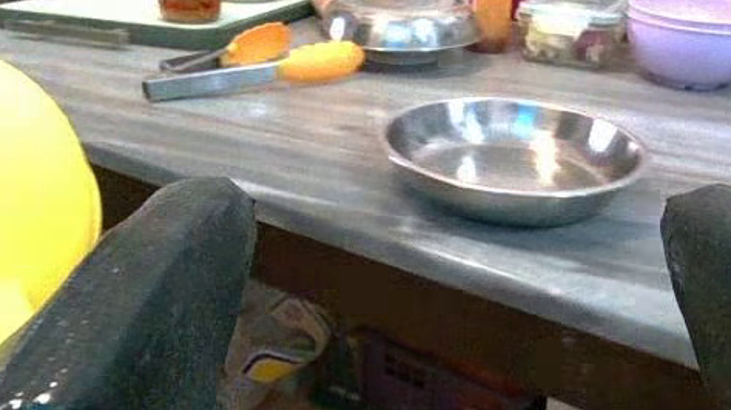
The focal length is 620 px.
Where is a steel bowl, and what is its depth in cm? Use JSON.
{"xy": [404, 28], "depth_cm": 60.2}
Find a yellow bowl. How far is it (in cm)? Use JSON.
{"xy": [22, 191], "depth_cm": 16.9}
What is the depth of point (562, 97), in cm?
57.0
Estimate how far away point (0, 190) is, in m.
0.164
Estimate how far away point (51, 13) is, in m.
0.685
